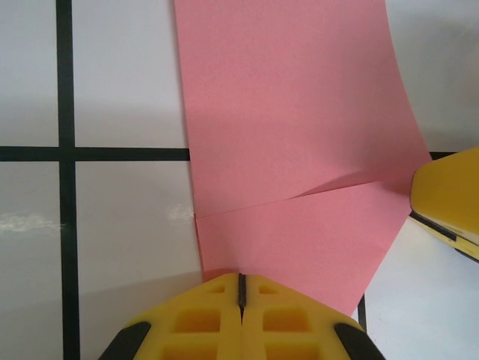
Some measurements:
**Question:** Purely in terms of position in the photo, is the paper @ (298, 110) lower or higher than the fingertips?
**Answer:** higher

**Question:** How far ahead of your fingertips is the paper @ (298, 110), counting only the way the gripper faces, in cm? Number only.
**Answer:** 4.2

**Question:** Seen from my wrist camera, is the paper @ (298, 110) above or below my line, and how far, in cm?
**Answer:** 4.7 up

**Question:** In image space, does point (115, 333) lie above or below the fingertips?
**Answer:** below

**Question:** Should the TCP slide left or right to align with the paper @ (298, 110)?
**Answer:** right

